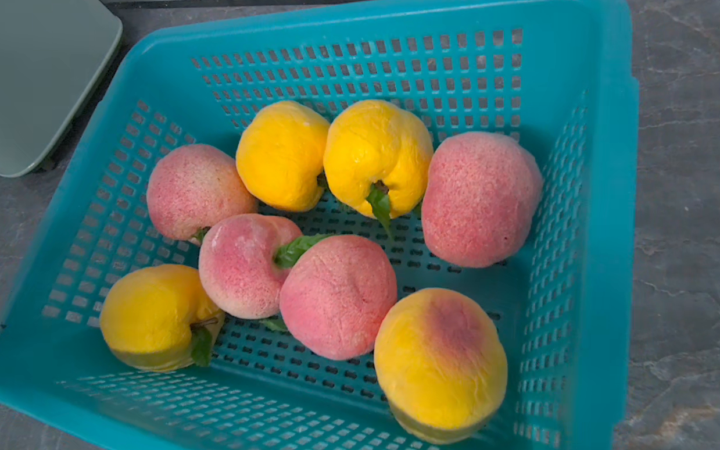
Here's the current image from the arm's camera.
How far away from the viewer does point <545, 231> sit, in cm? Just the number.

22.6

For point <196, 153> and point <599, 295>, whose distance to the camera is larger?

point <196, 153>

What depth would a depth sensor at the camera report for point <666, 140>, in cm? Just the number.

25.7

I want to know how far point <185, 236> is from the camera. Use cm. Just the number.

31.9

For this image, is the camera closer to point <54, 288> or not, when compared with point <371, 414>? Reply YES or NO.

NO.

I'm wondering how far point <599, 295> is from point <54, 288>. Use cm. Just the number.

33.5

